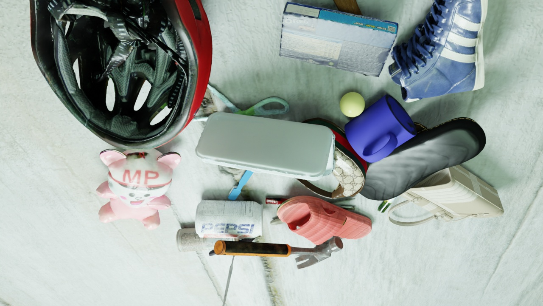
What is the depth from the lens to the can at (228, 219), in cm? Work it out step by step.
Opposite edges: (195, 219), (262, 220)
Actual span parallel to the image plane ~ 14.2 cm
Span in pixels = sqrt((262 - 195)**2 + (220 - 219)**2) = 67 px
Focal length ~ 390 px
Depth = focal length * actual span / span in pixels = 390 * 14.2 / 67 = 82.7 cm
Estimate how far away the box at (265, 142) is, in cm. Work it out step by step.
Opposite edges: (200, 134), (334, 156)
Actual span parallel to the image plane ~ 22.3 cm
Span in pixels = sqrt((334 - 200)**2 + (156 - 134)**2) = 136 px
Depth = focal length * actual span / span in pixels = 390 * 22.3 / 136 = 63.9 cm
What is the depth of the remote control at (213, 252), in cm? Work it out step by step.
Opposite edges: (208, 254), (255, 238)
Actual span parallel to the image plane ~ 11.9 cm
Span in pixels = sqrt((255 - 208)**2 + (254 - 238)**2) = 50 px
Depth = focal length * actual span / span in pixels = 390 * 11.9 / 50 = 92.8 cm
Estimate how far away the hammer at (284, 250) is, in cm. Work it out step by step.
Opposite edges: (210, 253), (343, 248)
Actual span parallel to the image plane ~ 29.6 cm
Span in pixels = sqrt((343 - 210)**2 + (253 - 248)**2) = 133 px
Depth = focal length * actual span / span in pixels = 390 * 29.6 / 133 = 86.8 cm
